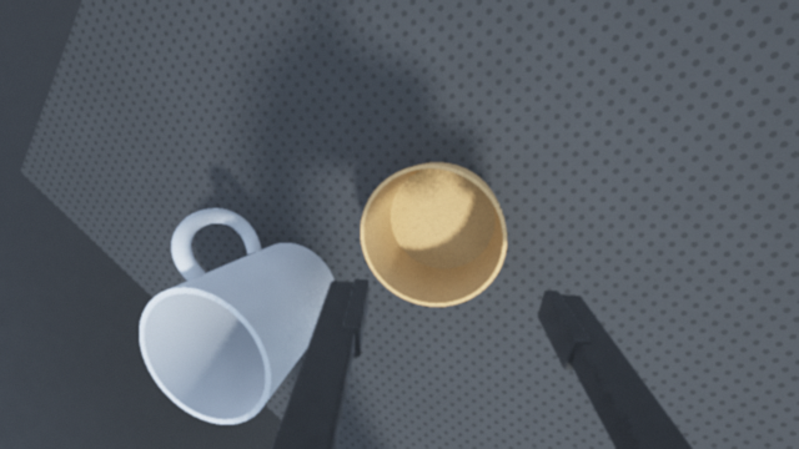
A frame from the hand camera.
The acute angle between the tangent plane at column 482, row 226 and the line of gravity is 90 deg.
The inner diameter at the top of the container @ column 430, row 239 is 7.8 cm.
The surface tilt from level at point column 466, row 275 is 85 deg.
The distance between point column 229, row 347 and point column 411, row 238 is 15.9 cm.
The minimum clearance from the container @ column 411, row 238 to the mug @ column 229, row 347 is 5.8 cm.
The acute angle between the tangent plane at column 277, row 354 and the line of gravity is 2 deg.
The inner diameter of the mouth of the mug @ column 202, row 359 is 8.2 cm.
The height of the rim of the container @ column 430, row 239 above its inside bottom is 4.7 cm.
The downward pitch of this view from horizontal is 70 deg.
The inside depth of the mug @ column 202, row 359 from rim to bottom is 9.1 cm.
